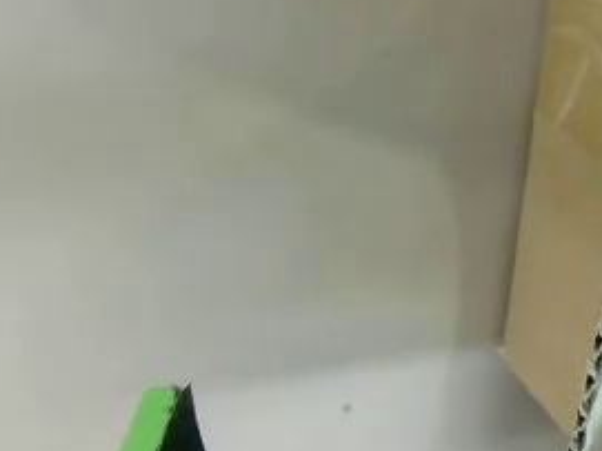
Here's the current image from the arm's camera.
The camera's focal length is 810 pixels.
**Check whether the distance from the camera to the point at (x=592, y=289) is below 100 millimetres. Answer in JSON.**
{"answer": false}

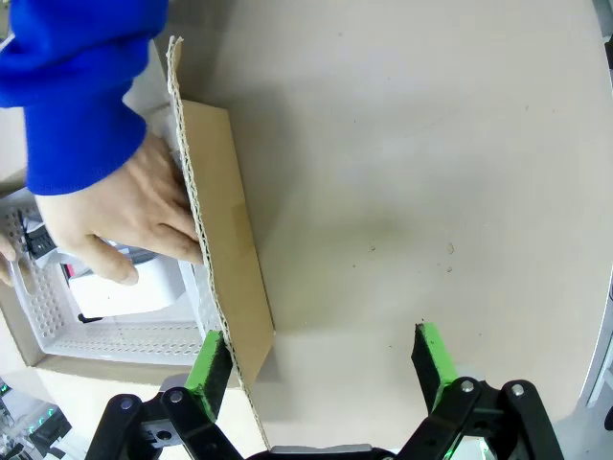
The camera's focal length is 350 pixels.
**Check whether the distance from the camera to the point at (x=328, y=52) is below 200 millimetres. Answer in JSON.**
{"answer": false}

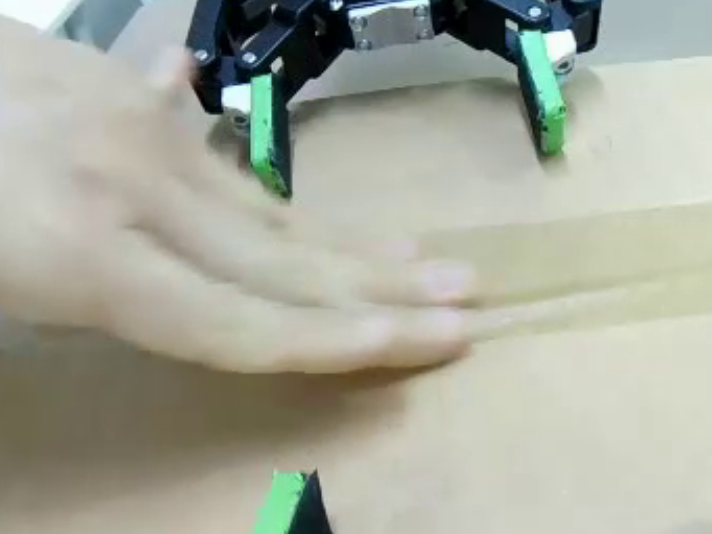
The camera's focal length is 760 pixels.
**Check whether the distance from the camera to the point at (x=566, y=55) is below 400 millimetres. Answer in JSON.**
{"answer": true}

